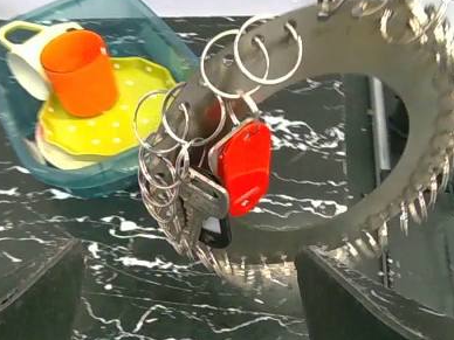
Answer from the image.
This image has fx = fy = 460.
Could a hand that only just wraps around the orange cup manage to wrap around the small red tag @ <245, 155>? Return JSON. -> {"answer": "yes"}
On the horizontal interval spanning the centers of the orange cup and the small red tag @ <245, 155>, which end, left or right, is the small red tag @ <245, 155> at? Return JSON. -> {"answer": "right"}
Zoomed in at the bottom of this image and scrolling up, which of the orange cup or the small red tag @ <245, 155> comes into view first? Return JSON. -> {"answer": "the small red tag"}
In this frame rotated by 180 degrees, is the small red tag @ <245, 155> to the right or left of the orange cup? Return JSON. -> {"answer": "left"}
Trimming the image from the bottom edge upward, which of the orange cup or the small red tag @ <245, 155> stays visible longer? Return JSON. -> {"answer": "the orange cup"}
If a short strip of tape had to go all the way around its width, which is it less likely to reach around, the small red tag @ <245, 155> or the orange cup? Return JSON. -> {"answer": "the orange cup"}
